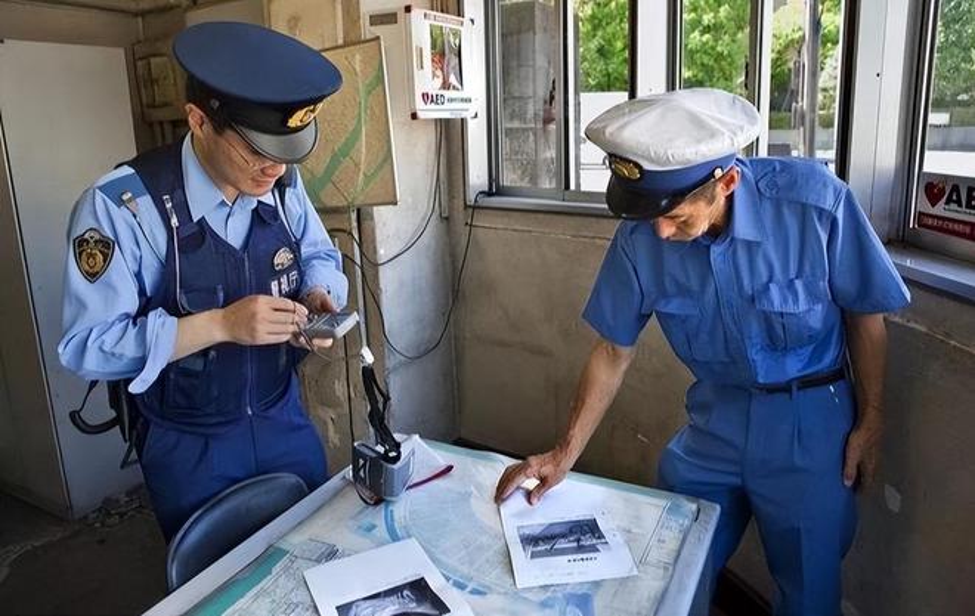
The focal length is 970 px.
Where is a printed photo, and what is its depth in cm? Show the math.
Position in the image: (562, 538)
Edge pixels: (522, 541), (604, 535)
Apparent size = √((604 − 522)² + (541 − 535)²) = 82 px
True size ≈ 14.5 cm
Depth = focal length × true size / apparent size = 970 × 14.5 / 82 = 171.5 cm
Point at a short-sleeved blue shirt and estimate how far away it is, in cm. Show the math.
Position in the image: (752, 279)
Edge pixels: (584, 318), (885, 250)
Apparent size = √((885 − 584)² + (318 − 250)²) = 309 px
True size ≈ 58.3 cm
Depth = focal length × true size / apparent size = 970 × 58.3 / 309 = 183.0 cm
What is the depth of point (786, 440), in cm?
185.5
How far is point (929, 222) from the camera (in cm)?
216.8
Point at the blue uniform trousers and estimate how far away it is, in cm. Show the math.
Position in the image: (228, 458)
Edge pixels: (145, 482), (316, 432)
Apparent size = √((316 − 145)² + (482 − 432)²) = 178 px
True size ≈ 36.5 cm
Depth = focal length × true size / apparent size = 970 × 36.5 / 178 = 198.9 cm
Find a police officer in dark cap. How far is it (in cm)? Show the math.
Position in the image: (213, 271)
Edge pixels: (169, 536), (240, 27)
Apparent size = √((240 − 169)² + (536 − 27)²) = 514 px
True size ≈ 98.8 cm
Depth = focal length × true size / apparent size = 970 × 98.8 / 514 = 186.5 cm
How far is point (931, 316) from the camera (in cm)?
191.8
